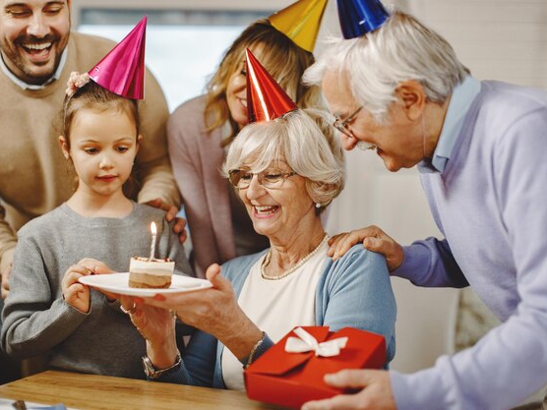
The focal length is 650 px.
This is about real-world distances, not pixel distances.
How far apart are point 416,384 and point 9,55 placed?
1566mm

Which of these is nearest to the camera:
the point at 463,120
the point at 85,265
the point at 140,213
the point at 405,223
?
the point at 463,120

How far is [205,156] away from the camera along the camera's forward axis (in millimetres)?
2058

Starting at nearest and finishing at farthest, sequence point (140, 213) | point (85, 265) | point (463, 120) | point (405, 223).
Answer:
point (463, 120) < point (85, 265) < point (140, 213) < point (405, 223)

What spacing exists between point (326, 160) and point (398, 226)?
0.72 metres

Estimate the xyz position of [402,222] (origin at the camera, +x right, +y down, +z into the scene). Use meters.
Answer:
(0.46, 0.06, 2.30)

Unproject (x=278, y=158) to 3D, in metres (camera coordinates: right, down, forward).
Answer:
(0.01, -0.12, 1.65)

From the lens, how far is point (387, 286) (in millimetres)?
1550

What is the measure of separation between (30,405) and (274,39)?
1.23 metres

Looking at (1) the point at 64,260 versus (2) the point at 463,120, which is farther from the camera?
(1) the point at 64,260

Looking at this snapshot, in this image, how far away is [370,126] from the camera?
134 centimetres

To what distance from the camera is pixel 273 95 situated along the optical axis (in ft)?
5.52

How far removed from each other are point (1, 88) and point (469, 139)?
1.45 m

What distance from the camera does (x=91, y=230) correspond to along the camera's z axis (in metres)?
1.80

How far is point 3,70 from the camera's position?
201cm

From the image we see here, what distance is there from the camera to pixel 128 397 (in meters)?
1.41

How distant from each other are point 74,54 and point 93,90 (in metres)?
0.36

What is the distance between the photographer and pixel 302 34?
190 centimetres

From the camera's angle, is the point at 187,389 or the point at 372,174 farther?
the point at 372,174

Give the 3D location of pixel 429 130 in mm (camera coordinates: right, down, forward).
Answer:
(316, -151, 1321)

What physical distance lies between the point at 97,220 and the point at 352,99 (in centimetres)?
84

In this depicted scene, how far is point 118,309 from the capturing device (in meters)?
1.78
